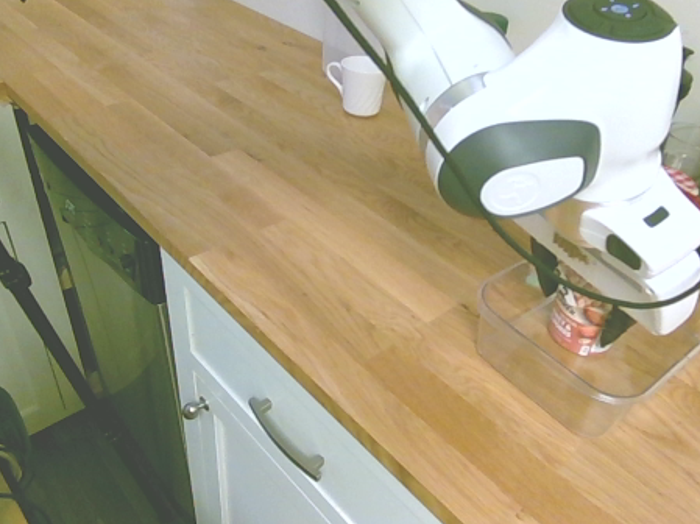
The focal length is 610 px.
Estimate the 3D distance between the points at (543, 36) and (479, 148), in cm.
8.3
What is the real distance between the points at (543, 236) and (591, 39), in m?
0.24
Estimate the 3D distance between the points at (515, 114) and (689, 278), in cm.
20.1
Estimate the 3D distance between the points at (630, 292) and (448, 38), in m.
0.25
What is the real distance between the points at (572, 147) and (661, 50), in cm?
7.4
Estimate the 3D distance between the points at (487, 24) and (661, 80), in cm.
14.5
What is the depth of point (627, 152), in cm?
40.7
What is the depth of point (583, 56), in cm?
36.5
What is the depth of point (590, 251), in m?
0.52
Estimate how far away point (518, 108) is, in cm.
37.9
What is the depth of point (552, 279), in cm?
63.3
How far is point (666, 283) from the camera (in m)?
0.45
